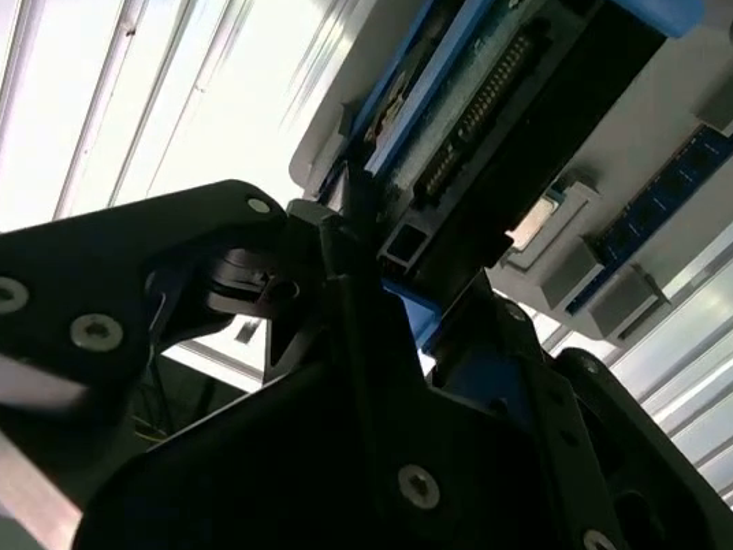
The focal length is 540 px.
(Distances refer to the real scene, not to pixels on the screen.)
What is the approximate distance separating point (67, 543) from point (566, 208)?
0.25 meters

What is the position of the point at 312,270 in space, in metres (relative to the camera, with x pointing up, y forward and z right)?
(0.001, 0.113, -0.011)

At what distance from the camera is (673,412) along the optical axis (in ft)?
1.17

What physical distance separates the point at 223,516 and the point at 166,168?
0.24 m

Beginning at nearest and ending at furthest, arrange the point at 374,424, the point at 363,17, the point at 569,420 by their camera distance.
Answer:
the point at 374,424 → the point at 569,420 → the point at 363,17

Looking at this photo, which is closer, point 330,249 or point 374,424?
point 374,424

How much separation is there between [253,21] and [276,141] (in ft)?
0.18

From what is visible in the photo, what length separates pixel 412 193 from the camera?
116mm

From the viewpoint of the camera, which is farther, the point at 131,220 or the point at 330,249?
the point at 330,249

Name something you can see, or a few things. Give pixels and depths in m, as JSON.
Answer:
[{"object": "disk", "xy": [502, 118], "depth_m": 0.105}]

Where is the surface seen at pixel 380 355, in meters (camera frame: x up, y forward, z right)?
(-0.013, 0.086, 0.002)

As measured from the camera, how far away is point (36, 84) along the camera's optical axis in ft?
0.83

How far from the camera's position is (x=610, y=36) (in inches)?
3.72

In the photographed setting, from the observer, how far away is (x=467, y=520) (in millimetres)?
73

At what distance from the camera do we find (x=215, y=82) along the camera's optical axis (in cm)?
24.9

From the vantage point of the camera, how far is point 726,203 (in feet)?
0.88

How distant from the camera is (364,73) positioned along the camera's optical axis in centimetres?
23.9

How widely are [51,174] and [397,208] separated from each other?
0.771ft
